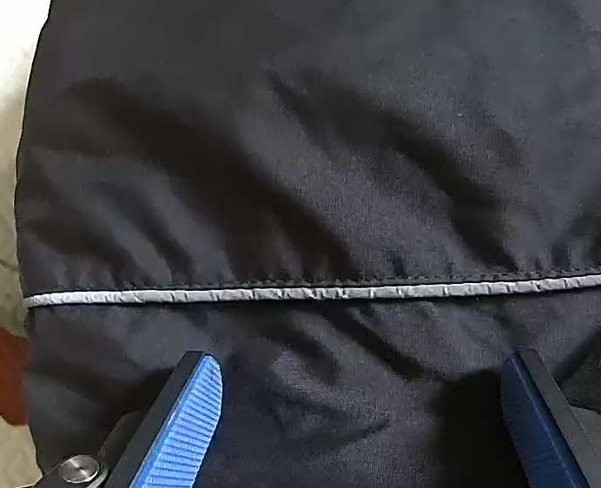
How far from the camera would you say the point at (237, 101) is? 0.119 m.
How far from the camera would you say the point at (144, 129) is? 0.126 m.
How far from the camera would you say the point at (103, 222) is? 0.127 m.
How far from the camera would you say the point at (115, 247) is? 0.126 m.
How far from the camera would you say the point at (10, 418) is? 0.190 m.
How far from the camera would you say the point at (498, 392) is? 0.107 m.
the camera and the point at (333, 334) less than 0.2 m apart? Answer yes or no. Yes.
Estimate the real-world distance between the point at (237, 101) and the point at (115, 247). 0.045 m.
